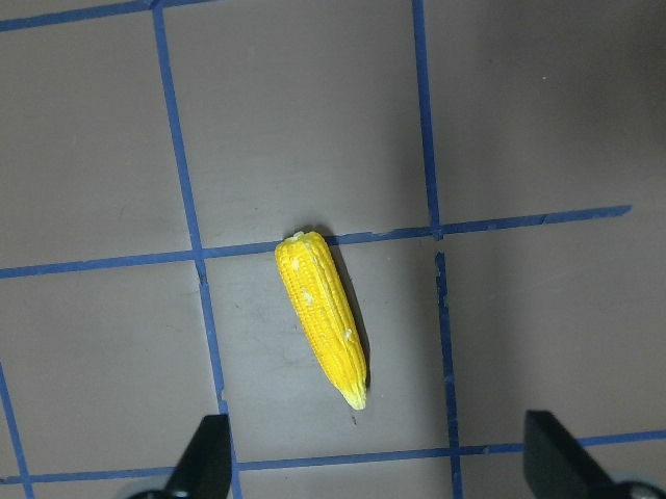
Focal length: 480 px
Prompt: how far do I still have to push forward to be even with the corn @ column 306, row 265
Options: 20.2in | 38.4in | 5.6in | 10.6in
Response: 10.6in

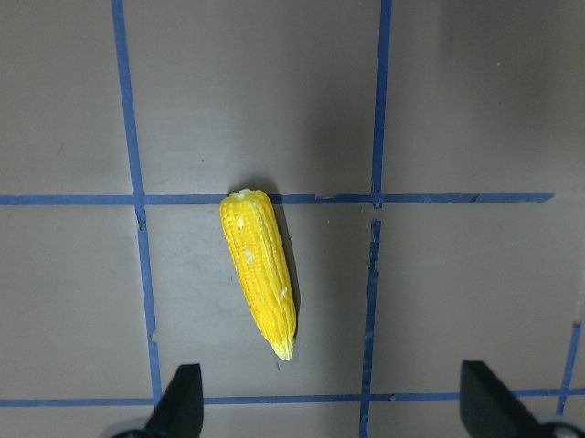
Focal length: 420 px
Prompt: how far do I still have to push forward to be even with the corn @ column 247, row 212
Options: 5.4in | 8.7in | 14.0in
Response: 8.7in

